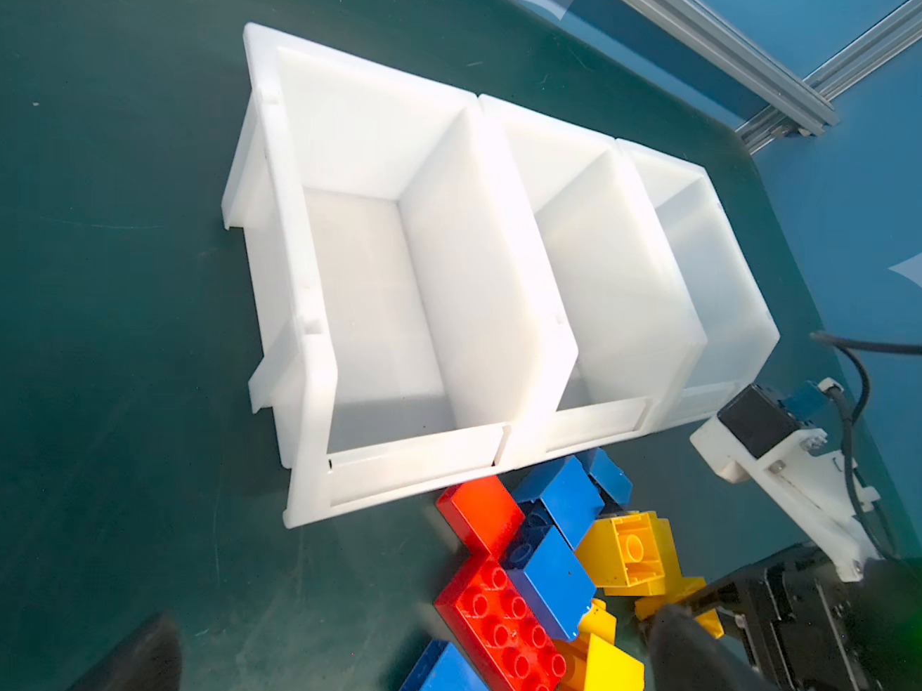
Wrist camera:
Hand placement for shoving the blue brick @ <556, 491> toward the gripper: right or left side of it, from the camera's view?
[1] left
[2] right
[2] right
If the image gets a direction arrow showing which way the gripper must move to reach the blue lego @ <546, 572>, does it point right or left?
[1] left
[2] right
[2] right
